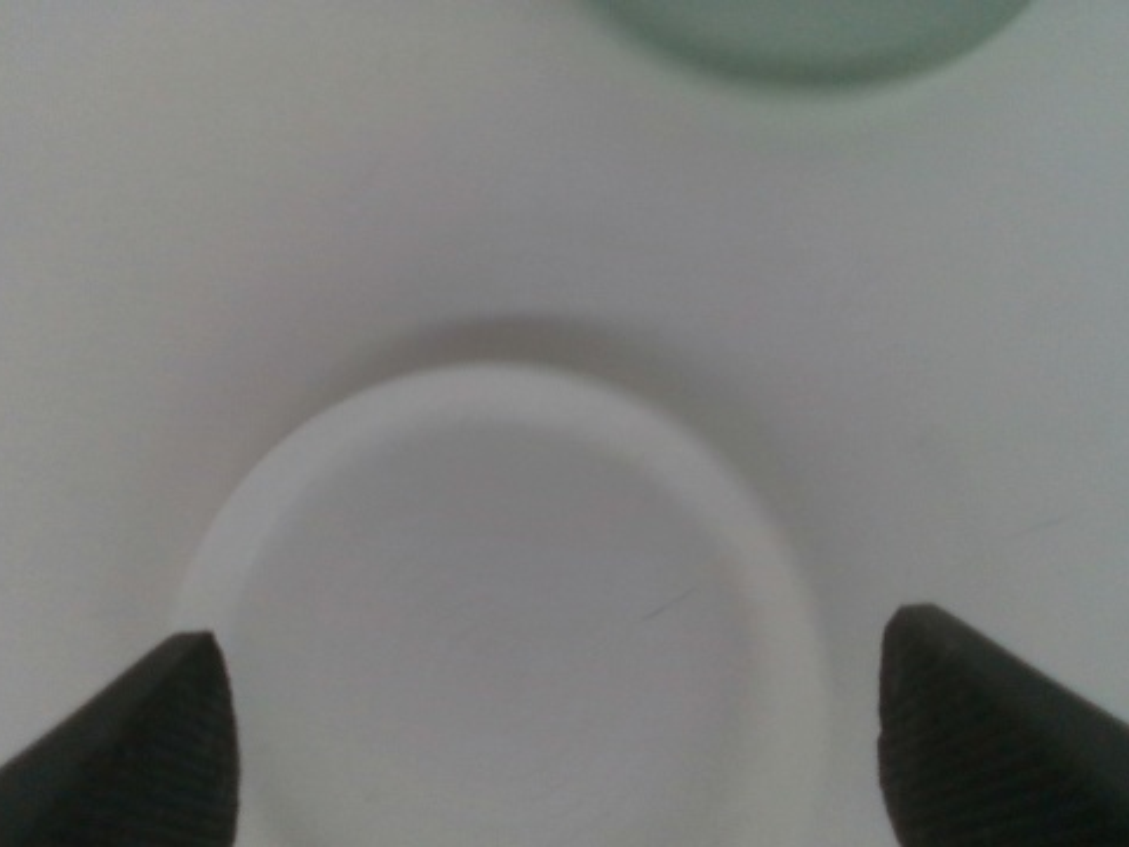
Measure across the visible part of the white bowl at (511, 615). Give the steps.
Actual size ~ 18.6 cm
Edge pixels: (179, 605), (807, 605)
Size in pixels = 807 - 179 = 628 px
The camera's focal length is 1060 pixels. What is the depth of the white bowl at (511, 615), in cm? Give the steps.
Depth = focal length * actual size / size in pixels = 1060 * 18.6 / 628 = 31.4 cm
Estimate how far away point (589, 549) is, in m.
0.320
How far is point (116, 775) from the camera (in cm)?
8.7
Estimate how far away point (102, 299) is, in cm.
34.0
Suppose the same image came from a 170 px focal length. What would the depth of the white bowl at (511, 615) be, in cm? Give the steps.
Depth = focal length * actual size / size in pixels = 170 * 18.6 / 628 = 5.0 cm
